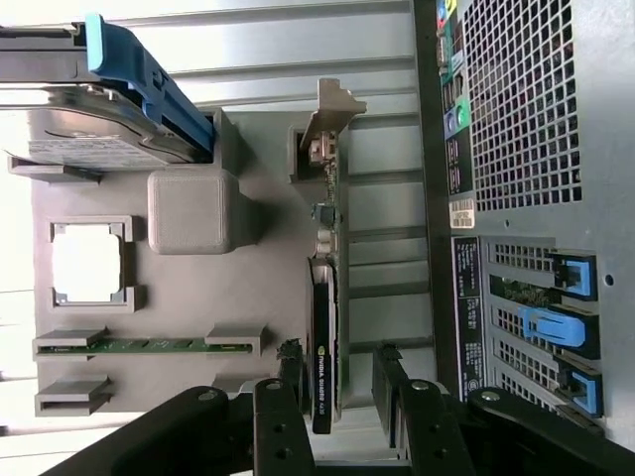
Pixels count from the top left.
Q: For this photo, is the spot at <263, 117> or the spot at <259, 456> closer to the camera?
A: The spot at <259, 456>.
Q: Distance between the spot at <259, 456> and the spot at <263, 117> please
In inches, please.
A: Somewhere around 9.2 inches.
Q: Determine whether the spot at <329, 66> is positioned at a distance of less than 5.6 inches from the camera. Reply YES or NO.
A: NO
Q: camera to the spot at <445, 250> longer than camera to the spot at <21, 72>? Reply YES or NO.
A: YES
